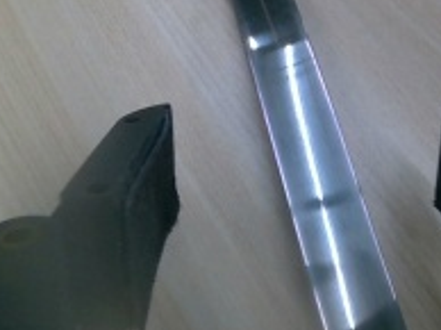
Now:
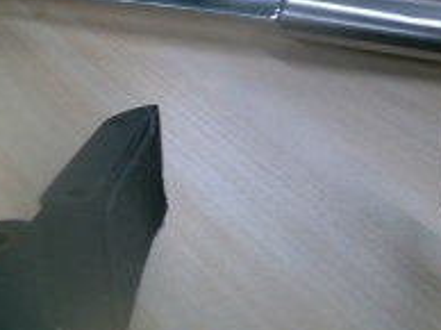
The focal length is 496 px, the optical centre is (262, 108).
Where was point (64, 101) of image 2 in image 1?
[121, 27]
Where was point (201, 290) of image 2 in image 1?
[233, 289]
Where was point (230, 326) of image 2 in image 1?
out of view
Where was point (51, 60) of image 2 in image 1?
out of view
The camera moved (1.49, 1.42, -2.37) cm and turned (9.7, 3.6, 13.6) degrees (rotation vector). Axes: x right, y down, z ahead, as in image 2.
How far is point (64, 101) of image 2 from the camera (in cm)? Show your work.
Match in image 1: (121, 27)
Lens distortion: small
With the camera's turn undone = (121, 27) rotated by (-9.7, -3.6, -13.6) degrees = (83, 150)
Parallax in y = 150 - 101 = 49 px
Pixels from centre = 150 - 108 = 42 px
Depth = (focal length · move down - pixels from centre · move ahead) / parallax = (496 · 1.42 - 42 · (-2.37)) / 49 = (704.32 - (-99.54)) / 49 = 803.86 / 49 = 16.4 cm
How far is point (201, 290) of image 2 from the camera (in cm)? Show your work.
Match in image 1: (233, 289)
Lens distortion: small
With the camera's turn undone = (233, 289) rotated by (-9.7, -3.6, -13.6) degrees = (256, 397)
Parallax in y = 397 - 290 = 107 px
Pixels from centre = 397 - 108 = 289 px
Depth = (focal length · move down - pixels from centre · move ahead) / parallax = (496 · 1.42 - 289 · (-2.37)) / 107 = (704.32 - (-684.93)) / 107 = 1389.25 / 107 = 13.0 cm
